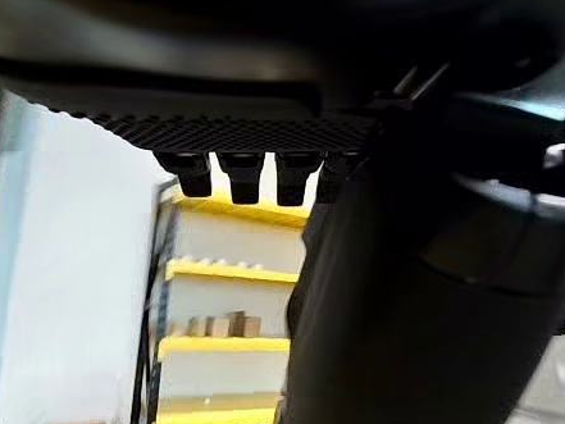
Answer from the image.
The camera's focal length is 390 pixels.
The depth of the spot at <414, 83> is 6 cm.
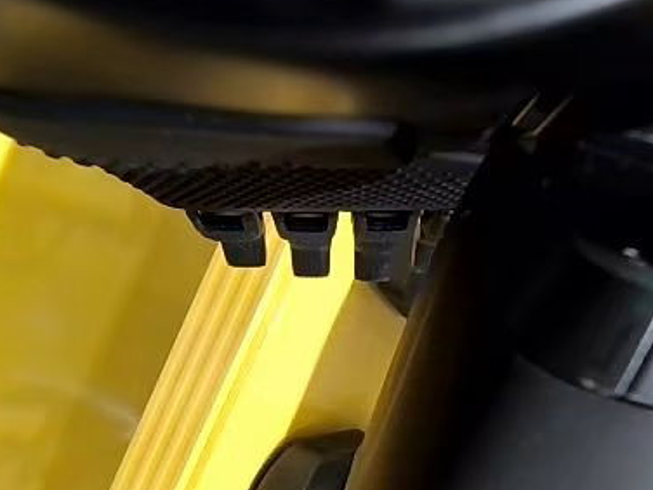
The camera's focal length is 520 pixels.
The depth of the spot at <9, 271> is 61 cm.
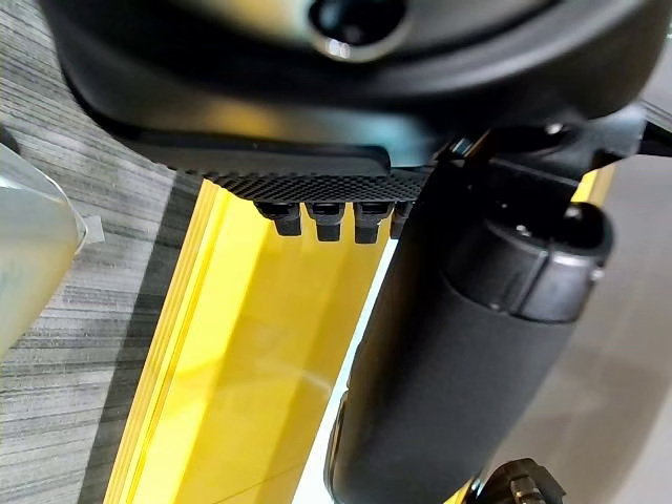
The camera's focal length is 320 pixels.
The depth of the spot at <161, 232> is 57 cm.
